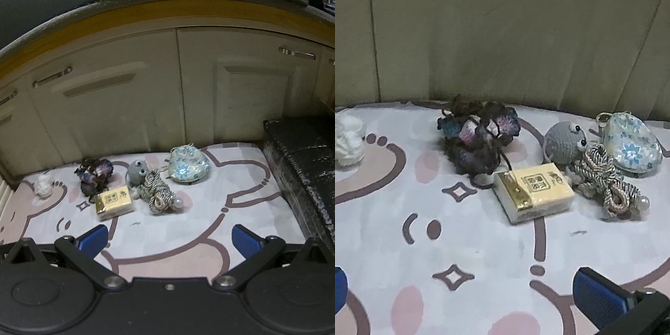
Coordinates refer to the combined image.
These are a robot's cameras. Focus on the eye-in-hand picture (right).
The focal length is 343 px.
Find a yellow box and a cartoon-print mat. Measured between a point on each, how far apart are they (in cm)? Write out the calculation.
Yellow box: pixel (534, 192), depth ≈ 33.9 cm
Cartoon-print mat: pixel (378, 223), depth ≈ 33.2 cm
Gap in the image plane ≈ 15.8 cm
Depth gap = 33.9 − 33.2 = 0.7 cm
Total distance = √(gap in the image plane² + depth gap²) = √(15.8² + 0.7²) = 15.8 cm
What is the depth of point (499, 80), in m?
0.427
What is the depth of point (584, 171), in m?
0.369
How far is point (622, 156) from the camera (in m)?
0.396
